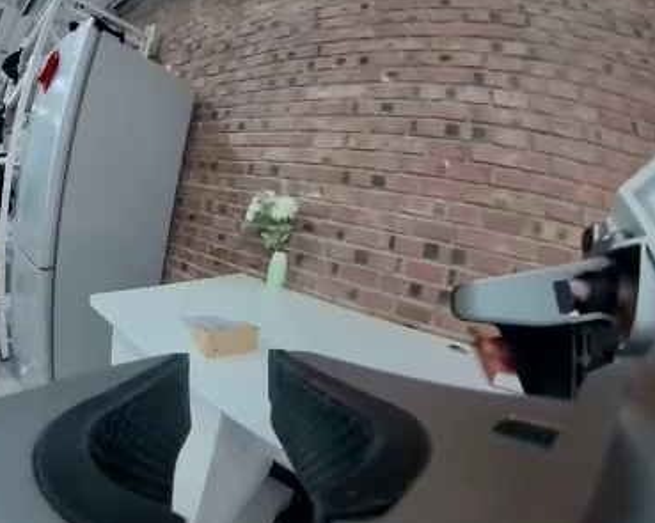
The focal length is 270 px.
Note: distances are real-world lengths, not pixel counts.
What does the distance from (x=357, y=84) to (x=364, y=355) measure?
80.9 cm

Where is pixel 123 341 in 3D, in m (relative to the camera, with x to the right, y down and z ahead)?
(-0.353, 0.160, 0.384)

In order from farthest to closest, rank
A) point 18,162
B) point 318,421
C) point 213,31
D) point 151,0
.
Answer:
point 151,0, point 213,31, point 18,162, point 318,421

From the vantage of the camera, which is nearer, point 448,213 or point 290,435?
point 290,435

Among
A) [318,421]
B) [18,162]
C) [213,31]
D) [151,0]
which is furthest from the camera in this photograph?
[151,0]

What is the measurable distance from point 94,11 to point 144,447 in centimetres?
179.7

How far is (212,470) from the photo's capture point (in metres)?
0.332

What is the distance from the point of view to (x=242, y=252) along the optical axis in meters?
0.973

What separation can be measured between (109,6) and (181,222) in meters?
2.026

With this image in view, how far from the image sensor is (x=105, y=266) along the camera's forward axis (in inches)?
28.97

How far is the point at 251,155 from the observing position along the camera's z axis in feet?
3.082

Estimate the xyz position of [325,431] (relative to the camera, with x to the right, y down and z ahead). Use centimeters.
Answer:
(0.3, 5.7, 8.7)

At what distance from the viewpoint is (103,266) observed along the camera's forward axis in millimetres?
728

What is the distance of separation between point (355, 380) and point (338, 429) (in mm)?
17

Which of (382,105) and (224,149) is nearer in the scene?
(382,105)

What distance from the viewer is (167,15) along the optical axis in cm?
102.4

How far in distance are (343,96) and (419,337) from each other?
0.773 metres

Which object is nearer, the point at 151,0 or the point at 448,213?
the point at 448,213

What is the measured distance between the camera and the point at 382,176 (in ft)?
2.701

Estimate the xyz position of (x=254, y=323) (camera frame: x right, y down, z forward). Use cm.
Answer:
(-15.2, 13.9, 57.1)

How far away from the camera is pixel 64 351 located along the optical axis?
2.080 feet

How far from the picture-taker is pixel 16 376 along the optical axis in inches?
26.23

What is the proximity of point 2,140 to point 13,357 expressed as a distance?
1388 mm
